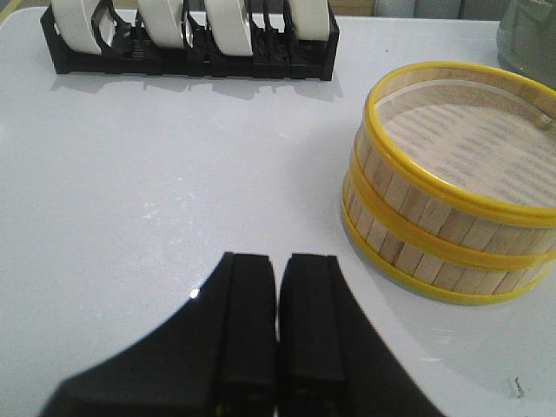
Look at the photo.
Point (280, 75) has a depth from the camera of 649 mm.
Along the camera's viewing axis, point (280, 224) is 449 mm out.
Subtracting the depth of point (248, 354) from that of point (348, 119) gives 516 mm.
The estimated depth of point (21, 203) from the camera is 440 mm.
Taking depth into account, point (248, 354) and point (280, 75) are 607 mm apart.
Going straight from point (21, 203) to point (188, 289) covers 205 mm.
